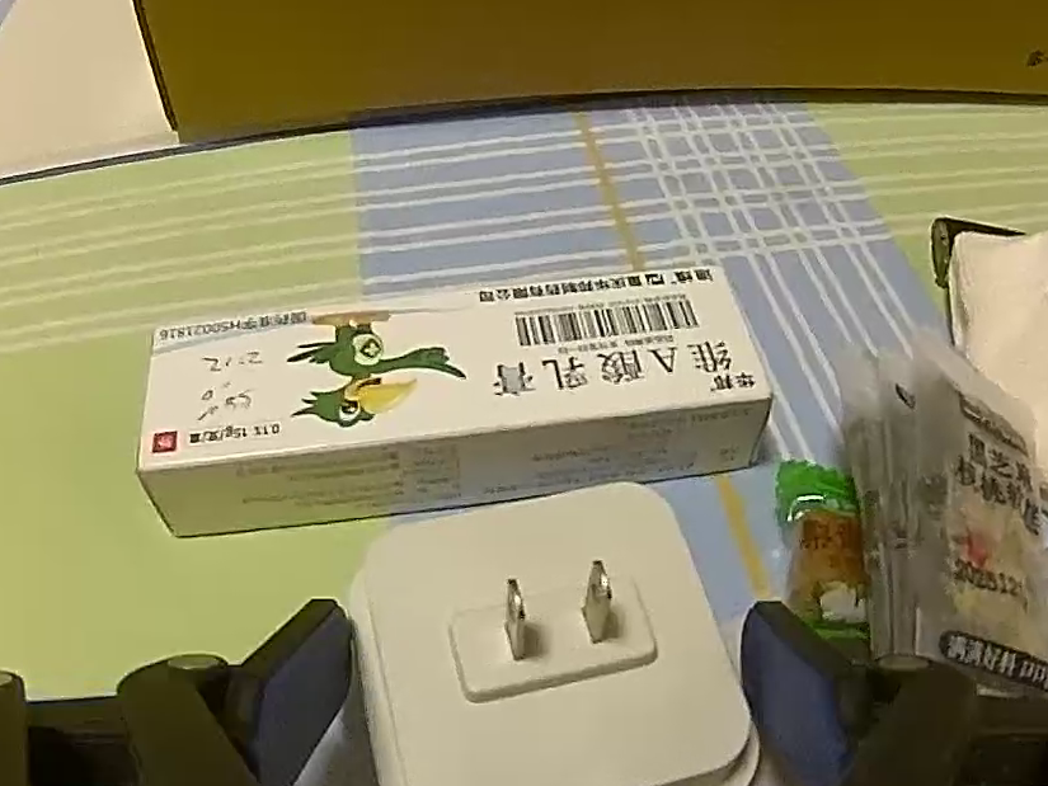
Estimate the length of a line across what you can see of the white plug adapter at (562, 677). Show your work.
True size ~ 5.5 cm
Edges: (367, 718), (724, 645)
Size in the image = sqrt((724 - 367)**2 + (718 - 645)**2) = 364 px
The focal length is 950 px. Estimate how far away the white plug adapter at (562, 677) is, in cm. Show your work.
Distance from the camera = focal length * true size / size in the image = 950 * 5.5 / 364 = 14.4 cm
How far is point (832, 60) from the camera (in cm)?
27.6
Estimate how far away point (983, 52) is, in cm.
27.6
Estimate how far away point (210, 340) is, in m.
0.187
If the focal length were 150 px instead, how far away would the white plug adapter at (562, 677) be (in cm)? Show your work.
Distance from the camera = focal length * true size / size in the image = 150 * 5.5 / 364 = 2.3 cm
